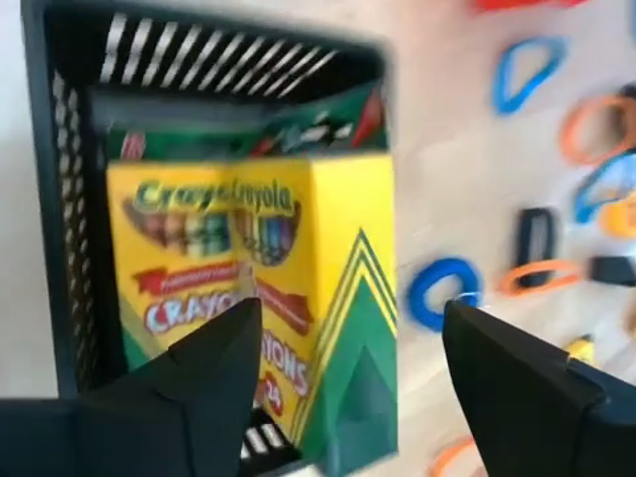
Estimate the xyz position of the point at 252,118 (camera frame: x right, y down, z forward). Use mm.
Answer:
(-31, -56, 200)

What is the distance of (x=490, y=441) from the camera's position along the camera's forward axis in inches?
3.29

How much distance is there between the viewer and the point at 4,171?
15.3 centimetres

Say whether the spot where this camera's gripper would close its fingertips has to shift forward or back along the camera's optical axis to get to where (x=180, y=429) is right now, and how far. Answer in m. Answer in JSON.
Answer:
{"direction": "back", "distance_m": 0.053}

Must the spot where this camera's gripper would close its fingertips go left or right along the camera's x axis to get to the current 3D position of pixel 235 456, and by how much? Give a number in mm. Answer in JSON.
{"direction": "left", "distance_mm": 24}

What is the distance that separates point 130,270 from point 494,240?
0.835 ft

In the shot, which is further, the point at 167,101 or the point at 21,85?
the point at 167,101

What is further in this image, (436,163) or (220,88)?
(436,163)

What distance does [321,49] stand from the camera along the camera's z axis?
6.22 inches

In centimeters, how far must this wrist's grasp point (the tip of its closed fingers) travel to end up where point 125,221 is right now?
9.3

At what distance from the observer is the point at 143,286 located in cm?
15.9

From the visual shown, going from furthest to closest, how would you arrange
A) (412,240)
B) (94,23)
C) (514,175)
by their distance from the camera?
(514,175), (412,240), (94,23)

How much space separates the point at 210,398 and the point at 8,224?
0.446ft

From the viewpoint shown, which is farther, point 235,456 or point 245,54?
point 245,54

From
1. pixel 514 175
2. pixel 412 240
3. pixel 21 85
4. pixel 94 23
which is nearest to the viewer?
pixel 94 23

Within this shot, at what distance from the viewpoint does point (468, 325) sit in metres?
0.092

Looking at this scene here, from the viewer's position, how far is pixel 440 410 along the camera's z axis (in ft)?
1.025

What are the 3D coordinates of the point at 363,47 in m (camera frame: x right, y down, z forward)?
(0.017, -0.071, 0.160)

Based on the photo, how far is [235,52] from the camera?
0.512ft

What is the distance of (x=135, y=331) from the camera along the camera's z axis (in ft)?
0.527

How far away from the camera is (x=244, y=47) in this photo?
0.504 ft

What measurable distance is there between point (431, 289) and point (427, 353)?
46mm

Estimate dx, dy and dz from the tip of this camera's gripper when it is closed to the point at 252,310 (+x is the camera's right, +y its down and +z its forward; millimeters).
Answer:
(-23, -4, -13)

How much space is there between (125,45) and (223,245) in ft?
0.255

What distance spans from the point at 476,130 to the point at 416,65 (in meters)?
0.067

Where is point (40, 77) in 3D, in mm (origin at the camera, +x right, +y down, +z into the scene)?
(-78, -45, 119)
